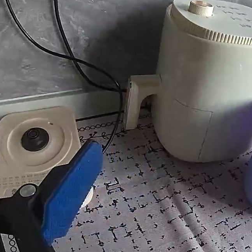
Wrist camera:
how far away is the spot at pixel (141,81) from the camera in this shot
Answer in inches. 15.6
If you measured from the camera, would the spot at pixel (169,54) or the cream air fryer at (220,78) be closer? cream air fryer at (220,78)
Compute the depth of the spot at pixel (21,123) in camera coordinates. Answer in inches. 17.9
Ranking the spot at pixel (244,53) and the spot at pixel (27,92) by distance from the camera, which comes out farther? spot at pixel (27,92)
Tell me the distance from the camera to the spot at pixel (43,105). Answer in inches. 19.0
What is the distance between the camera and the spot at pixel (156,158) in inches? 17.4
